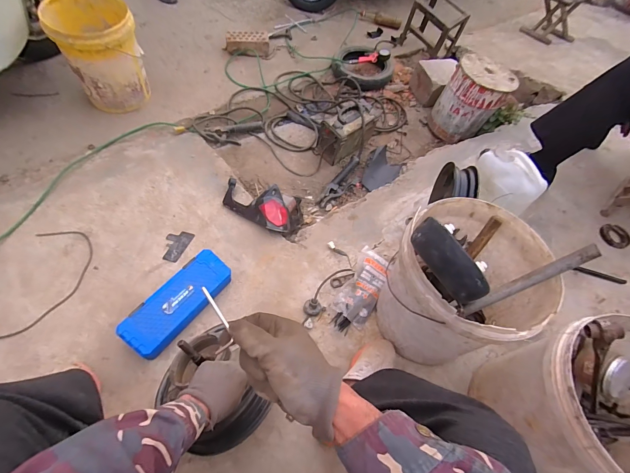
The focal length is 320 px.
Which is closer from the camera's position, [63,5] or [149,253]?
[149,253]

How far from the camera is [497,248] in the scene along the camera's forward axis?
0.780 metres

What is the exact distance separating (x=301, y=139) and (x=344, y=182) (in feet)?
1.019

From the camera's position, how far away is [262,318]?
0.356 metres

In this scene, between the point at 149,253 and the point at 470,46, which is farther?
the point at 470,46

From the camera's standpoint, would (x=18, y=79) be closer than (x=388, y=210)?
No

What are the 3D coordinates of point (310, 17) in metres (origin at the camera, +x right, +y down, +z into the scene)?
(-0.028, -1.344, 1.947)

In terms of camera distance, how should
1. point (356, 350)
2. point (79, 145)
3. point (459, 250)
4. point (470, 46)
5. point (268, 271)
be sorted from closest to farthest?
point (459, 250)
point (356, 350)
point (268, 271)
point (79, 145)
point (470, 46)

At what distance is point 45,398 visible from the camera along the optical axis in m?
0.498

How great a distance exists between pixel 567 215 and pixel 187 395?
1402mm

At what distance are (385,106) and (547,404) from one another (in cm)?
149.2

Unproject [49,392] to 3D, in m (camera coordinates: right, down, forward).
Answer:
(-0.424, 0.249, 0.507)

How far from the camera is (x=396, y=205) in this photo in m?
1.172

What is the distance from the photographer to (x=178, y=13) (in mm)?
1777

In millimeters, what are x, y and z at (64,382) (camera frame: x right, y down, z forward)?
(-445, 258, 563)

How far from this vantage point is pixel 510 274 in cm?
77.6

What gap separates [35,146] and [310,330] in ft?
4.436

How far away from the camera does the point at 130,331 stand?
775 mm

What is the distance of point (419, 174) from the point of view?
1.290 metres

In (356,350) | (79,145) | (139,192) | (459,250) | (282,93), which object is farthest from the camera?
(282,93)

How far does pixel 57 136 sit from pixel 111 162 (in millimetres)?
309

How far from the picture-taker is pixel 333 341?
87.4cm

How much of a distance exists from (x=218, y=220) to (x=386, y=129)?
40.18 inches
